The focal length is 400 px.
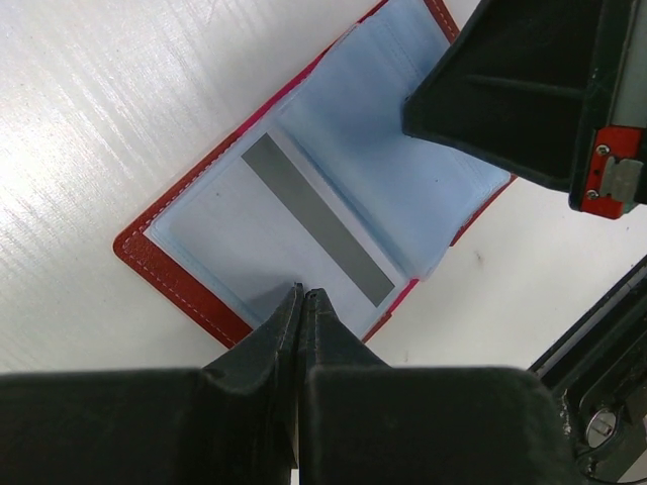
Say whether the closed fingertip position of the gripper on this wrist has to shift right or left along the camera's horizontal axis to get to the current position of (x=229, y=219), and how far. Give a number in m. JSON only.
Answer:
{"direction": "left", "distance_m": 0.028}

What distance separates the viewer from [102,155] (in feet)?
0.42

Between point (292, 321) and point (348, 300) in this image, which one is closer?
point (292, 321)

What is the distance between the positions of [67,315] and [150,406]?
12.4cm

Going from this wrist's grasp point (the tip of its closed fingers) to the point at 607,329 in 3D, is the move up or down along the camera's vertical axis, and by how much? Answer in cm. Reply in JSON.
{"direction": "down", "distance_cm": 3.7}

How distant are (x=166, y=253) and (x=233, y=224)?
0.03 metres

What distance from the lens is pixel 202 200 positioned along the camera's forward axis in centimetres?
13.8

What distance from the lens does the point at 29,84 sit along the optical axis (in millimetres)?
116

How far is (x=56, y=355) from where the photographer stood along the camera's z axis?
133mm

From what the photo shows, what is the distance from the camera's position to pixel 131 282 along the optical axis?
0.14 m

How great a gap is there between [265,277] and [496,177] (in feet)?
0.40

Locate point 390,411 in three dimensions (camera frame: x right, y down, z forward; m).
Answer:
(0.005, 0.013, 0.031)

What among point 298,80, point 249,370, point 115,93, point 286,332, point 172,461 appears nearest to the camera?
point 172,461

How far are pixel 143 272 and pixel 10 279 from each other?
3.8 cm

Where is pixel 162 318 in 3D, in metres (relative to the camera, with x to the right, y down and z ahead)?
(-0.060, 0.026, 0.144)

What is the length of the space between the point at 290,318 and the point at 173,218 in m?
0.06

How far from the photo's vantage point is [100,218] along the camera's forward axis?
130 mm

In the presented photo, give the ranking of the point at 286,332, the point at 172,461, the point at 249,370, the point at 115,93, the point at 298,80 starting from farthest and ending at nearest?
the point at 298,80 → the point at 115,93 → the point at 286,332 → the point at 249,370 → the point at 172,461

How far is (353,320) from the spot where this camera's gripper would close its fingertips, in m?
0.03

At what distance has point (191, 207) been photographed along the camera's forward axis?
13.7 centimetres

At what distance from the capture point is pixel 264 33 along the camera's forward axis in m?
0.14

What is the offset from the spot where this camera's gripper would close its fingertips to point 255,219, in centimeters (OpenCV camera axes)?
(-2.0, -2.9, -0.4)

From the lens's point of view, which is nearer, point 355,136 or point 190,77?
point 190,77

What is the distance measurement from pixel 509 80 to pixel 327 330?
0.284 feet

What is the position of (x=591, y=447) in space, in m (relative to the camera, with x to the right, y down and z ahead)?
(0.182, 0.137, 0.268)

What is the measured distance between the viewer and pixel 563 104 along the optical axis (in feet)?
0.33

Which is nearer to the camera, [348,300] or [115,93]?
[115,93]
